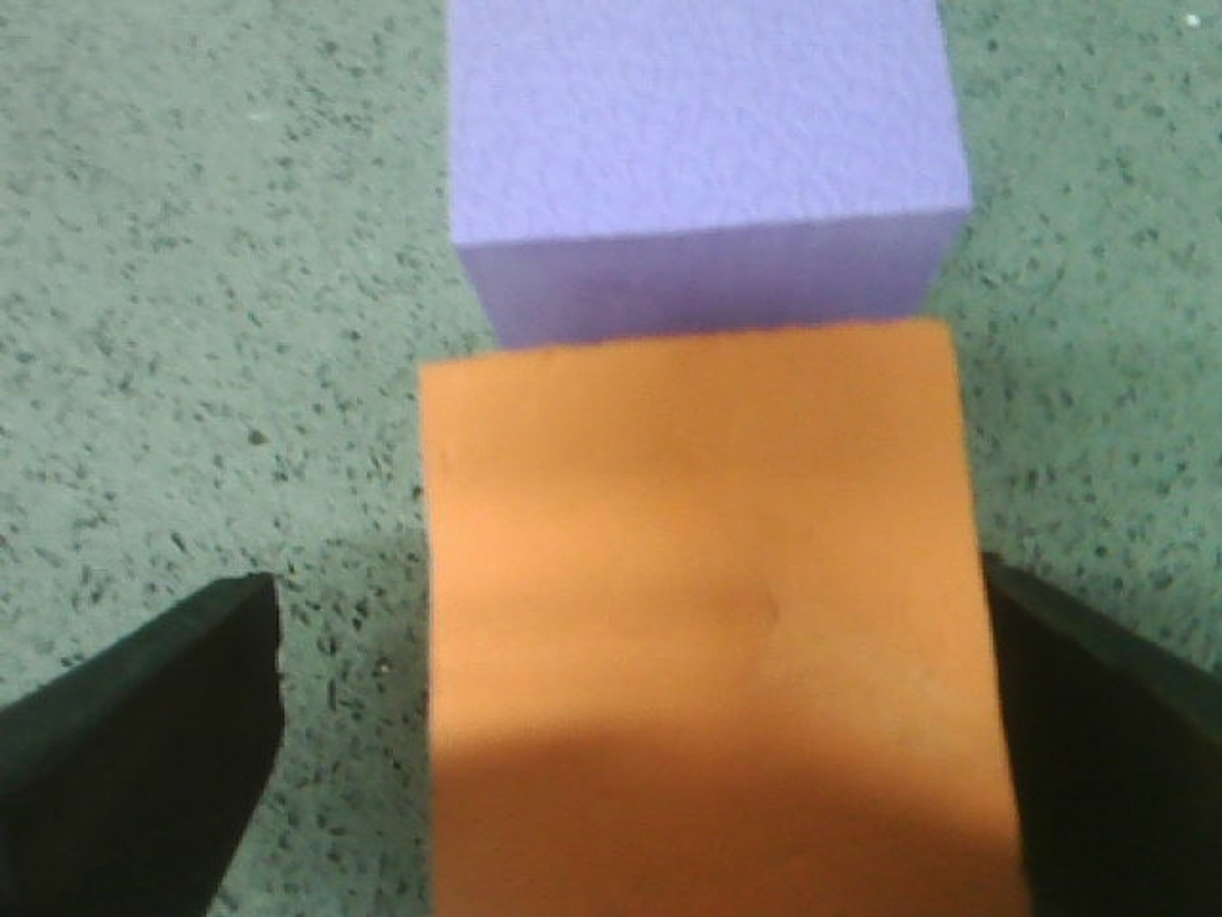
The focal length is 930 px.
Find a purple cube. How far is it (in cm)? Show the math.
Position in the image: (673, 167)
Opposite edges: (451, 174), (966, 169)
Size in the image = √((966 − 451)² + (174 − 169)²) = 515 px
True size ≈ 6.0 cm
Distance = focal length × true size ÷ size in the image = 930 × 6.0 ÷ 515 = 10.8 cm
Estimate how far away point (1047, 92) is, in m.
0.178
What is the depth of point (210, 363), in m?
0.173
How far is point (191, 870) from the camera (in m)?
0.080
